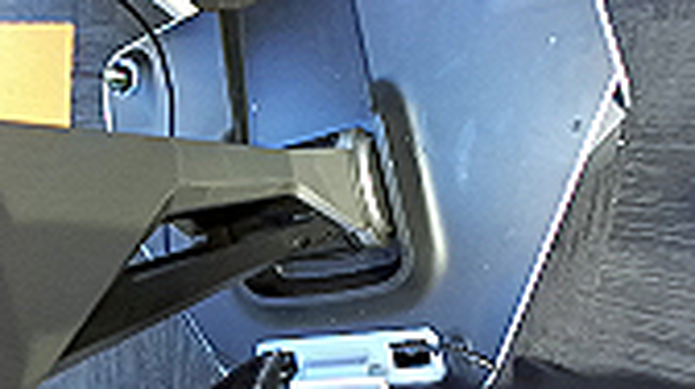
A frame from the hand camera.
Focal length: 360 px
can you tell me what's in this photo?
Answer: a grey angular arm-like part reaches in from the left over a blue-grey panel with a recessed opening, with a small white piece at the bottom and an orange patch in the top left corner.
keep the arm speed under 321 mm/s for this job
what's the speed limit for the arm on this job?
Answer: 321 mm/s
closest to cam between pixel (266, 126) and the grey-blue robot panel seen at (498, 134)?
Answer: the grey-blue robot panel seen at (498, 134)
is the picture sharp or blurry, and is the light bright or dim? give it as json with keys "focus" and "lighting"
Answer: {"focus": "blurry", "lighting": "bright"}
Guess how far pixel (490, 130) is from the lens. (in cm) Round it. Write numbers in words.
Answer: thirty-seven centimetres
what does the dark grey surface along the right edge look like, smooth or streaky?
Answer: streaky, with fine lines
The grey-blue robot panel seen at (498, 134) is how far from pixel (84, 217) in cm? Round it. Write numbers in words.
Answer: thirty-six centimetres
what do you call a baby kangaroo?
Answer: a joey
